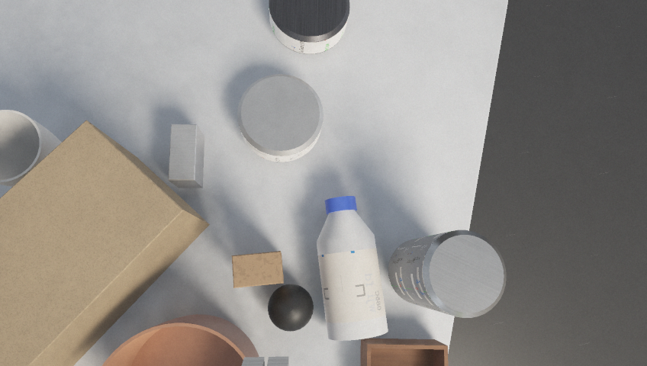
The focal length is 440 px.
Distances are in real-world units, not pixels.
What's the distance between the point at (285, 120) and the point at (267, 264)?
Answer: approx. 6 inches
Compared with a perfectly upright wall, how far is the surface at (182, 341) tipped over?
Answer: approx. 90°
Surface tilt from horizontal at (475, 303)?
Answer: approx. 0°
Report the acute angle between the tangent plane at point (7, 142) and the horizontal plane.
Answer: approx. 83°
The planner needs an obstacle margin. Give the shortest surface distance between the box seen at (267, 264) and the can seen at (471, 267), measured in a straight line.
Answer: approx. 4 inches
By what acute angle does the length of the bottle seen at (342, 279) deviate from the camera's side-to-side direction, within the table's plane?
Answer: approx. 83°
